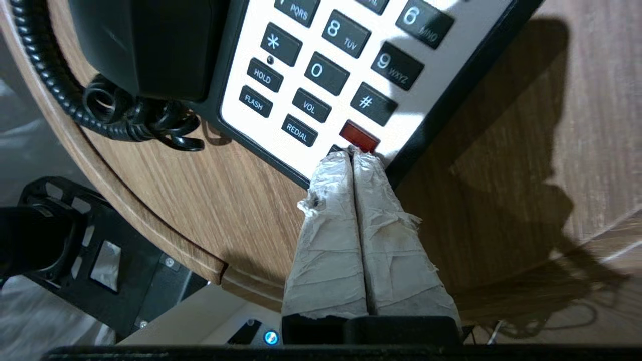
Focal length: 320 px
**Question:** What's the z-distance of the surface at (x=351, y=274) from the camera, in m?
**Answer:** I'd estimate 0.077 m.

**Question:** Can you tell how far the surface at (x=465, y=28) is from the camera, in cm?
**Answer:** About 9.0 cm from the camera.

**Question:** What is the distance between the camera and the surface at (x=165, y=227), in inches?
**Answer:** It's about 8.9 in away.

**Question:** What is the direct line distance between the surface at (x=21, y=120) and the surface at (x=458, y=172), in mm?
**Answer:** Approximately 525 mm.

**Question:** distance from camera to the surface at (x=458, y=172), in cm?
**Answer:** Approximately 14.8 cm.

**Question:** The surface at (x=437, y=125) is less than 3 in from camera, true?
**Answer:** no

